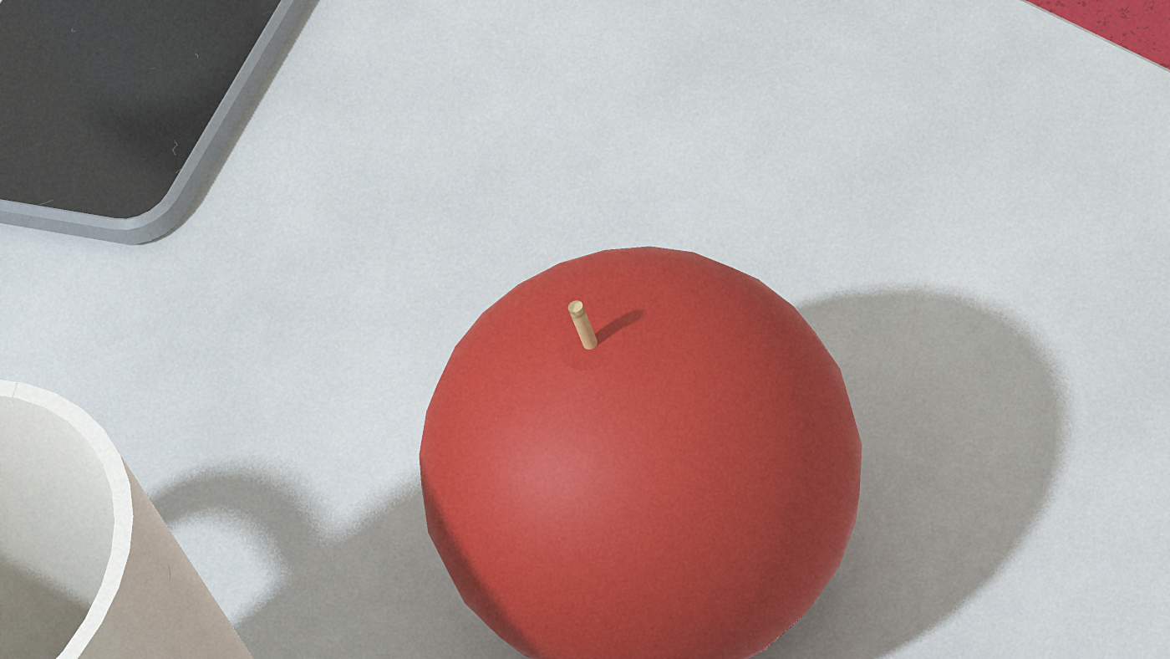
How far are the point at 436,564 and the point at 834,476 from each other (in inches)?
3.90

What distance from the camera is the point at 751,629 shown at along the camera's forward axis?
47.0 cm

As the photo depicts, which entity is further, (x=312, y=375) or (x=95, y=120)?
(x=95, y=120)

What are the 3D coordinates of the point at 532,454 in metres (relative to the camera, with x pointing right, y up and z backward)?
(-0.009, -0.021, -0.459)

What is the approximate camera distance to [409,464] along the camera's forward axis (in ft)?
1.81

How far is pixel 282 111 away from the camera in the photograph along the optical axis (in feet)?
2.05

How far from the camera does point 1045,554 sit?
0.50m

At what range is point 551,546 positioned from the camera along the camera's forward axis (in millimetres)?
458

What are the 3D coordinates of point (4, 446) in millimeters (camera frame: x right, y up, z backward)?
(-96, -19, -456)

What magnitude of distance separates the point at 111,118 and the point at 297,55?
0.148 feet

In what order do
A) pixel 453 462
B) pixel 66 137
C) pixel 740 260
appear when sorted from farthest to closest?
1. pixel 66 137
2. pixel 740 260
3. pixel 453 462

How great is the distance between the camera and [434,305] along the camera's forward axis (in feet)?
1.90

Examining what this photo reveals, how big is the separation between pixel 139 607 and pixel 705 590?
9.7cm

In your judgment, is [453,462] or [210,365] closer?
[453,462]

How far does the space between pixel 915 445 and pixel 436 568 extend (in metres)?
0.10

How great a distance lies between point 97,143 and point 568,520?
0.21 m

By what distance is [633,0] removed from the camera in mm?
619

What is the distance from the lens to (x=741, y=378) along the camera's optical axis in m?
0.46

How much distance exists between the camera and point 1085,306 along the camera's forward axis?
0.54m

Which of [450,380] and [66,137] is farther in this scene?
[66,137]

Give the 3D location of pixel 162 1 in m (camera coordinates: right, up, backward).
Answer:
(-0.099, 0.077, -0.647)

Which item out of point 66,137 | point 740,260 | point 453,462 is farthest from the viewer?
point 66,137

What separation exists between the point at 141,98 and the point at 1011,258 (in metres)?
0.21
